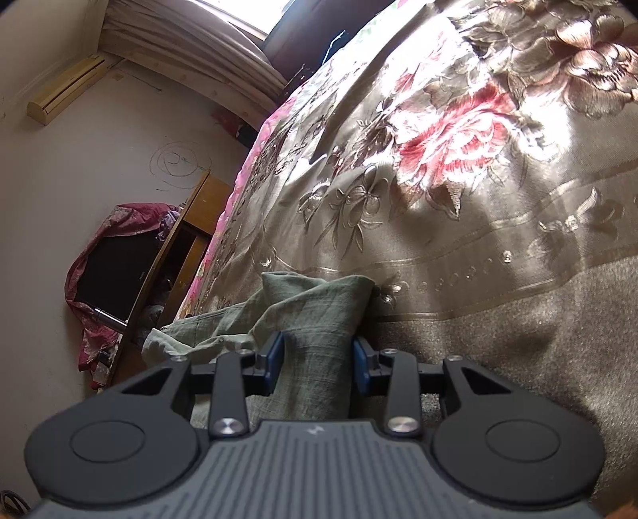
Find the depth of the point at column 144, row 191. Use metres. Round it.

approximately 1.8 metres

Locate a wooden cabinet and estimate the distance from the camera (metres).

column 175, row 255, 1.4 metres

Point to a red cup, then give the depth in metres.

not visible

